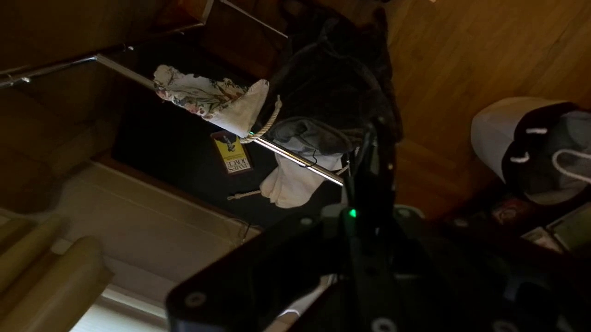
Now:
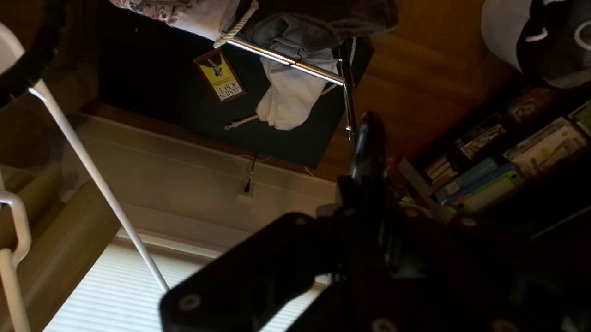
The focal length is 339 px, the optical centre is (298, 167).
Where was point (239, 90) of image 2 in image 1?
[247, 166]
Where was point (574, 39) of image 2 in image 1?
[552, 161]
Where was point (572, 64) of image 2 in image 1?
[550, 183]
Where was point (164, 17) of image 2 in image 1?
[201, 113]
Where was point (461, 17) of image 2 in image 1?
[453, 124]
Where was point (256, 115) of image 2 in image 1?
[259, 190]
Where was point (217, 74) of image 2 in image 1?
[229, 149]
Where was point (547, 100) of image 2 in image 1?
[527, 208]
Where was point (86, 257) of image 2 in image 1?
[68, 317]
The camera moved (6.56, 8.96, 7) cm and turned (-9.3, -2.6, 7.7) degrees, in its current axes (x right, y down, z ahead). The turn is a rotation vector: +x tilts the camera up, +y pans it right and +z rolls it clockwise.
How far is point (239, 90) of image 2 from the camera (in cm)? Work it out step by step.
In image 1: (247, 166)
Lens distortion: small
Without the rotation = (247, 166) rotated by (9.3, 2.6, -7.7) degrees = (259, 117)
Parallax in y = 117 - 90 = 27 px
Pixels from centre = 117 - 167 = -50 px
Depth = (focal length * move down - pixels from centre * move ahead) / parallax = (339 * 8.96 - (-50) * 7) / 27 = (3037.44 - (-350)) / 27 = 3387.44 / 27 = 125.5 cm
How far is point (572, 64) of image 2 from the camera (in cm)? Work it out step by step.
In image 1: (550, 183)
Lens distortion: small
Without the rotation = (550, 183) rotated by (9.3, 2.6, -7.7) degrees = (575, 91)
Parallax in y = 91 - 64 = 27 px
Pixels from centre = 91 - 167 = -76 px
Depth = (focal length * move down - pixels from centre * move ahead) / parallax = (339 * 8.96 - (-76) * 7) / 27 = (3037.44 - (-532)) / 27 = 3569.44 / 27 = 132.2 cm
